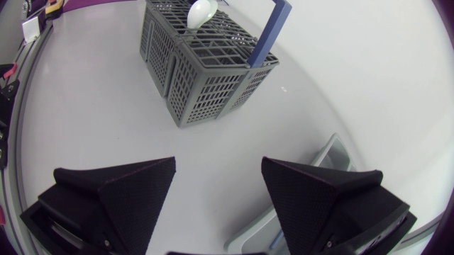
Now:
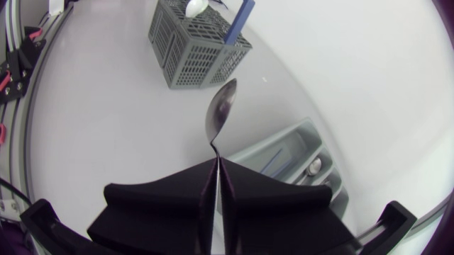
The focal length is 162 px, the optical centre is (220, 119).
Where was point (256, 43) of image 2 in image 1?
hidden
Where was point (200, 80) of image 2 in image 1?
[216, 111]
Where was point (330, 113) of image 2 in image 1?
[350, 116]
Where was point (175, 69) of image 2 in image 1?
[184, 106]
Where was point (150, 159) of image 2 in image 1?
[171, 230]
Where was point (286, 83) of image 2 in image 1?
[305, 88]
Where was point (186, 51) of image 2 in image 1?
[199, 85]
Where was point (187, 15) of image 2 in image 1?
[190, 27]
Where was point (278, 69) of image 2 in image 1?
[293, 71]
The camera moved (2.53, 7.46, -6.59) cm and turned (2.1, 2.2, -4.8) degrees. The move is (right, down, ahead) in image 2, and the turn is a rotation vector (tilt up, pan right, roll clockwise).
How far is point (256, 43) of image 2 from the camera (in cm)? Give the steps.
Same point in image 1: hidden, so can't triangulate
Depth ≈ 70.1 cm
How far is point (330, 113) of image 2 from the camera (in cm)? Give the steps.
Same point in image 1: (350, 116)
Lens distortion: too large to triangulate
Depth ≈ 58.5 cm
